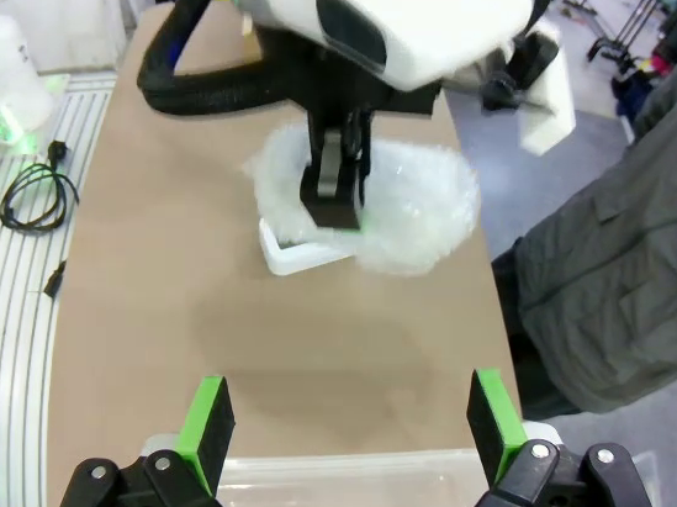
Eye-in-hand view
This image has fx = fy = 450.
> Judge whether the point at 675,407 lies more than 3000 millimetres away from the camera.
No
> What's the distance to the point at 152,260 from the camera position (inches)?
21.7 inches
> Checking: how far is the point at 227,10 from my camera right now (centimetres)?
82.6 centimetres
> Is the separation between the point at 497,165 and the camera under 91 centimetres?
No
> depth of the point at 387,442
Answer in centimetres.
49.4 centimetres
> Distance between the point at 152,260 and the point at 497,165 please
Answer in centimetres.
177.4 centimetres
